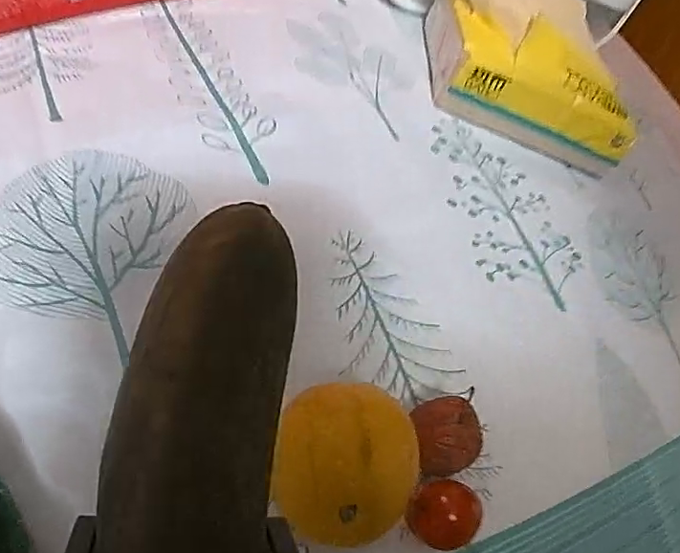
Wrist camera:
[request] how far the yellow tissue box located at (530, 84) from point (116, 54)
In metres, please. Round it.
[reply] I'd say 0.24 metres.
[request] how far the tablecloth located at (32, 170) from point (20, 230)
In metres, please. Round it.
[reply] I'd say 0.03 metres.
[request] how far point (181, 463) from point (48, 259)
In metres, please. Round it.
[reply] I'd say 0.16 metres.
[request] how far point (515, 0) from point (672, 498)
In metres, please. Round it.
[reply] I'd say 0.29 metres.
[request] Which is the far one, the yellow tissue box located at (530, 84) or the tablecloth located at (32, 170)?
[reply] Looks like the yellow tissue box.
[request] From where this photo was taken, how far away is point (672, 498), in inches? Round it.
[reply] That's 11 inches.
